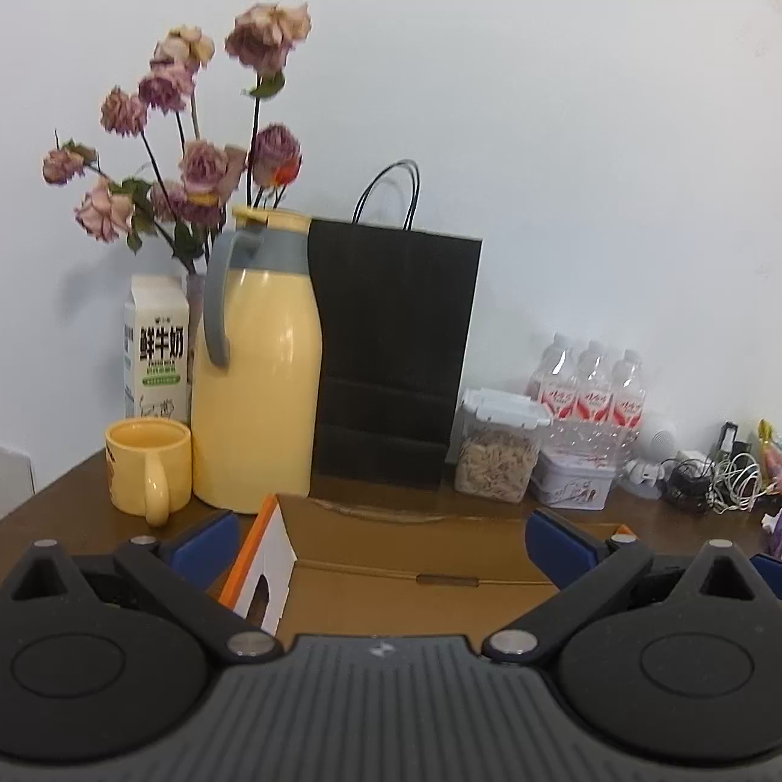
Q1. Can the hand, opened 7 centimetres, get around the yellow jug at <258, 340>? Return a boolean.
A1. False

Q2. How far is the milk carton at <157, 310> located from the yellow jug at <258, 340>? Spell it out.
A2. Eighteen centimetres.

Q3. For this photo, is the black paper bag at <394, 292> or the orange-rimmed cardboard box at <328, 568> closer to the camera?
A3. The orange-rimmed cardboard box.

